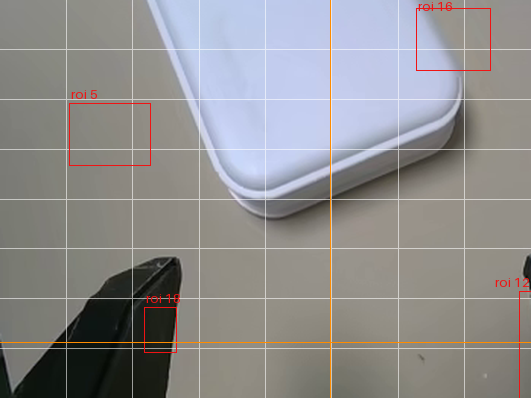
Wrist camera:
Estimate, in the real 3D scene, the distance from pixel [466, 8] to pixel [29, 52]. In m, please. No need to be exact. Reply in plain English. Close to 0.17 m.
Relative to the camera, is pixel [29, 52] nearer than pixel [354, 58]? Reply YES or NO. NO
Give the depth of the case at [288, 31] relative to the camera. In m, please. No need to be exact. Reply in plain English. It's roughly 0.21 m from the lens.
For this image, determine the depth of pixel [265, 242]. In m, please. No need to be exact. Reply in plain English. 0.21 m or so.
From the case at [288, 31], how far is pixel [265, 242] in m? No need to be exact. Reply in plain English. Best guess: 0.07 m.
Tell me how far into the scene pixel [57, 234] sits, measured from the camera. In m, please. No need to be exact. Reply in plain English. Approximately 0.22 m.
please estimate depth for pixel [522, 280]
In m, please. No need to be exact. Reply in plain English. I'd estimate 0.19 m.
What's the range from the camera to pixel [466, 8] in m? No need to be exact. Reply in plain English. I'd estimate 0.22 m.
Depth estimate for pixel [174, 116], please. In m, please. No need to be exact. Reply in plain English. Depth: 0.23 m.
